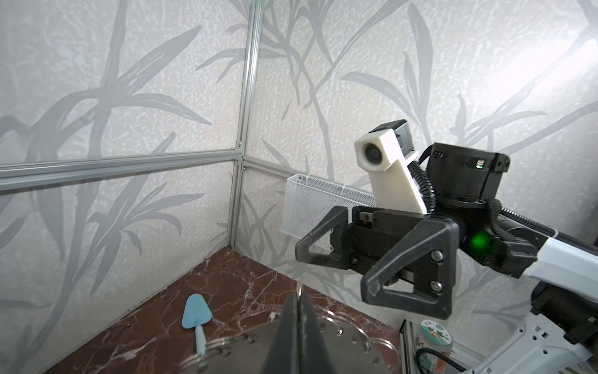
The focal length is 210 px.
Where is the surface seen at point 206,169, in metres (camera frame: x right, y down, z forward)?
(-0.314, -0.054, 0.716)

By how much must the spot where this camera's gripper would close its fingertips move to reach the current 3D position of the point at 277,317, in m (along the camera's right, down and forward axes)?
(-0.059, 0.319, 0.538)

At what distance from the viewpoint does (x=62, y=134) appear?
1.243ft

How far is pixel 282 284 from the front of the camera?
2.499ft

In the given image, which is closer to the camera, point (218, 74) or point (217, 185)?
point (218, 74)

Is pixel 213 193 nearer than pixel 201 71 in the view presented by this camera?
No

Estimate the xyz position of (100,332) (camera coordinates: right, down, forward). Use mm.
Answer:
(-482, 334, 512)

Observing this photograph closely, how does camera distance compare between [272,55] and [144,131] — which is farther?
[272,55]

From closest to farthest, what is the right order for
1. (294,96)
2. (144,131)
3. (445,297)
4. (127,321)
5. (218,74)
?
(445,297) → (144,131) → (127,321) → (218,74) → (294,96)

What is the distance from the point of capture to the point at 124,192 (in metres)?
0.50

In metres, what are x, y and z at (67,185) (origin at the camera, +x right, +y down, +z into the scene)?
(-0.443, -0.001, 0.402)

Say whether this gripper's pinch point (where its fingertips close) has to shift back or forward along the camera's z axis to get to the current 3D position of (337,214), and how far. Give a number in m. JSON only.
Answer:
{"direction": "forward", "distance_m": 0.134}

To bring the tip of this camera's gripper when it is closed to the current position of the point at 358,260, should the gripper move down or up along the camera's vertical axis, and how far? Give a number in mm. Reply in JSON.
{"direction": "down", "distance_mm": 25}

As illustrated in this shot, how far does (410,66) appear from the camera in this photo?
58.9 cm

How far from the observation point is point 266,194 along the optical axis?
0.84 m

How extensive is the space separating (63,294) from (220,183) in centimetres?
46.3

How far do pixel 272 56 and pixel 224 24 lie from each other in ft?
0.56

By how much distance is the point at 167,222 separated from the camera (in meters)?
0.64

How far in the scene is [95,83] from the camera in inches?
15.79

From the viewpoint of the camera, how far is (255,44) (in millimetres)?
733

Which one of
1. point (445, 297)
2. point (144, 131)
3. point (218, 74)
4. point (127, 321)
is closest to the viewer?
point (445, 297)

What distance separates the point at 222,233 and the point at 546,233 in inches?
35.45

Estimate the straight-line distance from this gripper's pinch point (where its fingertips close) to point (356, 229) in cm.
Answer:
16.0

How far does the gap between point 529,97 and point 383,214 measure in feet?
2.01

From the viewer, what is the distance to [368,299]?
0.434 feet

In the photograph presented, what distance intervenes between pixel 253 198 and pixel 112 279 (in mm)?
477

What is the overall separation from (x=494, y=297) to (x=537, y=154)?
0.39 m
